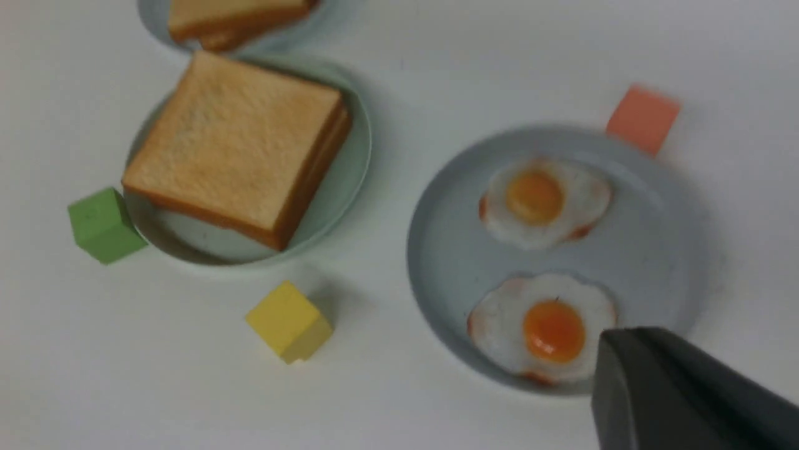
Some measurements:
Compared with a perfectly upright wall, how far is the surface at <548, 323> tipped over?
87 deg
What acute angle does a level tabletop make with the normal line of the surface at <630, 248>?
90 deg
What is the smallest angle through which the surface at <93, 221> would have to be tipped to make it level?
0 deg
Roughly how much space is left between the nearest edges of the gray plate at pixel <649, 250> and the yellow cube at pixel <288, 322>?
57 mm
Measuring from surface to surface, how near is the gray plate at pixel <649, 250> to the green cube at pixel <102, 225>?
192 mm
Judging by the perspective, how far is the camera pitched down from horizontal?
62 deg
